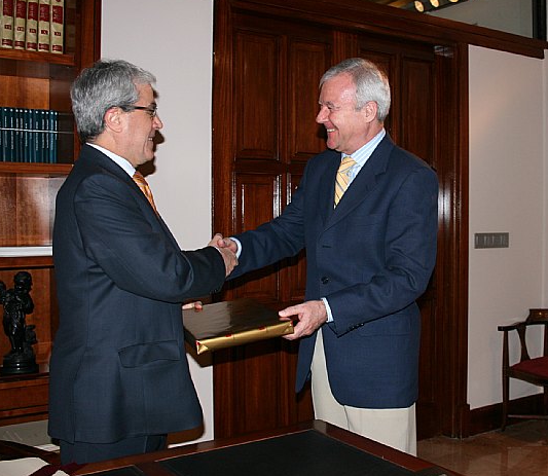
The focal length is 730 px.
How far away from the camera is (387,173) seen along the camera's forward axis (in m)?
2.45

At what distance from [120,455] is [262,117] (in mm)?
2322

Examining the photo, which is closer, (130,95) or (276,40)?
(130,95)

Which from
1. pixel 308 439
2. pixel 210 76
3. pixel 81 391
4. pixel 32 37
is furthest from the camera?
pixel 210 76

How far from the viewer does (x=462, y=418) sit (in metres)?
4.73

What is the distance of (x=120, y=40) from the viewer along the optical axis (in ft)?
10.9

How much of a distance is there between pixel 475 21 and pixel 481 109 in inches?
23.1

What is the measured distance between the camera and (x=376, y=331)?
243 cm

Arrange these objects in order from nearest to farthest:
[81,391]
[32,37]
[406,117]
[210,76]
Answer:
1. [81,391]
2. [32,37]
3. [210,76]
4. [406,117]

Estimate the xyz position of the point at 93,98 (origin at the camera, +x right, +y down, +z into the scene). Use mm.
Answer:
(-523, -404, 2098)

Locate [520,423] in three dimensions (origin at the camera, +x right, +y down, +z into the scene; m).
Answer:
(1.69, 1.26, 5.07)

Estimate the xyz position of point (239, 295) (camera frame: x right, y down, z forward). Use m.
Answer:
(-0.19, 0.31, 3.92)

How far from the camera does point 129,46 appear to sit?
3349 mm

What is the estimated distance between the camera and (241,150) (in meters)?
3.87

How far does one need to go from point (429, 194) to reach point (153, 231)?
961 mm

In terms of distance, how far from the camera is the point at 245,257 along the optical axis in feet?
9.10

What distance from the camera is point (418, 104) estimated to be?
465cm

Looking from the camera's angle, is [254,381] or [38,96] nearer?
[38,96]

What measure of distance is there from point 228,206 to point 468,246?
1.82 meters

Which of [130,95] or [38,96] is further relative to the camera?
[38,96]

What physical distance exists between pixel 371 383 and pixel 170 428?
0.72m

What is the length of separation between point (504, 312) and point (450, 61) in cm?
172

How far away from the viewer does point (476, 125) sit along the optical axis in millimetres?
4801
